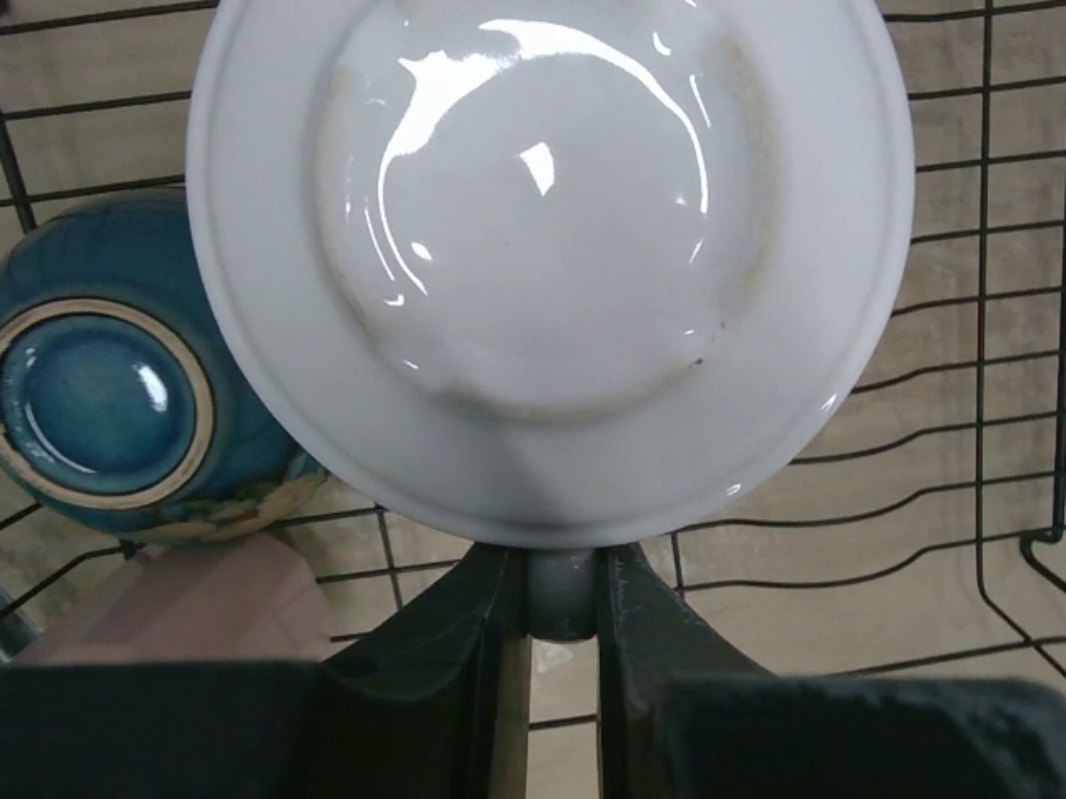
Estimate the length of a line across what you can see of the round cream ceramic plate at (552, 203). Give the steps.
True span ≈ 9.7 cm
Edges: (204, 273), (900, 273)
Span in pixels = 900 − 204 = 696 px
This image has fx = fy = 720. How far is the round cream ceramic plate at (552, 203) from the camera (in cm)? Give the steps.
Depth = focal length × true span / span in pixels = 720 × 9.7 / 696 = 10.0 cm
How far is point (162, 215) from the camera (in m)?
0.210
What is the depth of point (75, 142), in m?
0.265
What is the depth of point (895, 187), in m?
0.100
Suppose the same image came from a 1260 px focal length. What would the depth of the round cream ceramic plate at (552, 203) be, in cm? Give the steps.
Depth = focal length × true span / span in pixels = 1260 × 9.7 / 696 = 17.6 cm
